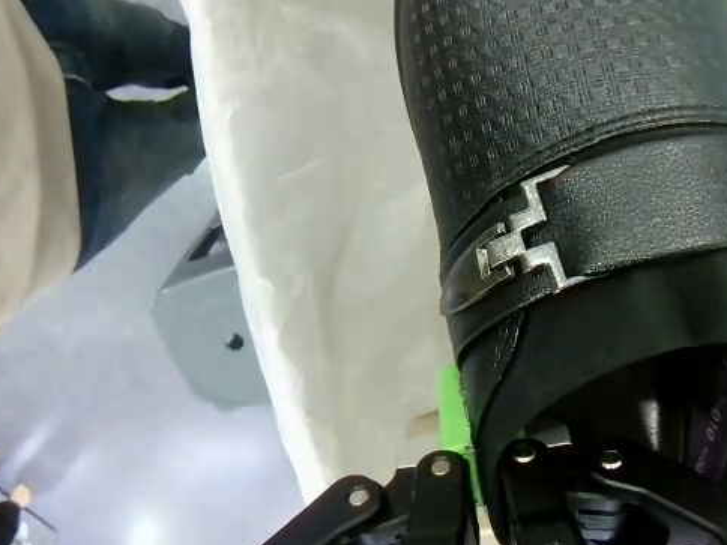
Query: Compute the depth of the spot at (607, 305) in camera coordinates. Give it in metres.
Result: It's about 0.093 m away.
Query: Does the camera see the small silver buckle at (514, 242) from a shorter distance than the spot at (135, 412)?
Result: Yes.
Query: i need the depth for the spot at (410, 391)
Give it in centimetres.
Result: The spot at (410, 391) sits about 30.3 cm away.
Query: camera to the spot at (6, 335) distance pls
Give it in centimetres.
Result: Estimated at 149.5 cm.
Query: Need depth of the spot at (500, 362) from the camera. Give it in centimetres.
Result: 11.0 cm.
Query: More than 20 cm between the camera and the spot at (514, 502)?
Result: No.
